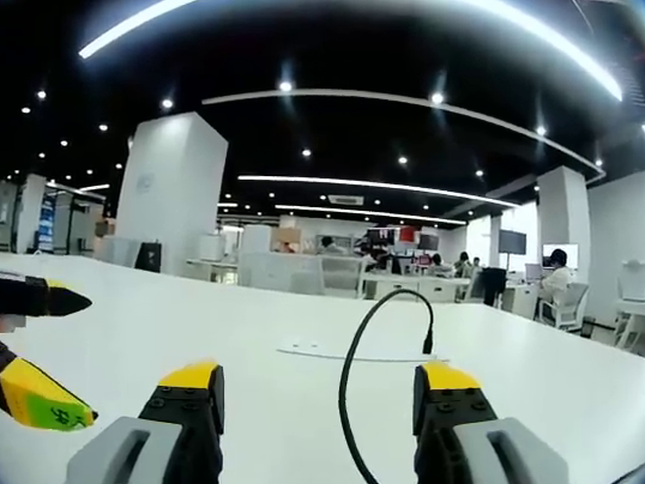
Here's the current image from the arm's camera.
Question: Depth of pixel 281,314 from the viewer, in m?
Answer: The estimated depth of pixel 281,314 from the camera is 0.663 metres.

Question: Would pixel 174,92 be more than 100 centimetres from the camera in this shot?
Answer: Yes.

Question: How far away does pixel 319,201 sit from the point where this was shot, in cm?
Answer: Pixel 319,201 lies at roughly 542.2 centimetres from the camera.

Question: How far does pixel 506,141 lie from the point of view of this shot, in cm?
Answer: From the lens, pixel 506,141 is about 315.6 centimetres away.

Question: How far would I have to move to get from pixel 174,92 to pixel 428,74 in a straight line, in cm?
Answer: The straight-line distance between pixel 174,92 and pixel 428,74 is 332.4 centimetres.

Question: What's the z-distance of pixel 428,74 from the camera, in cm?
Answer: Pixel 428,74 lies at roughly 225.6 centimetres from the camera.

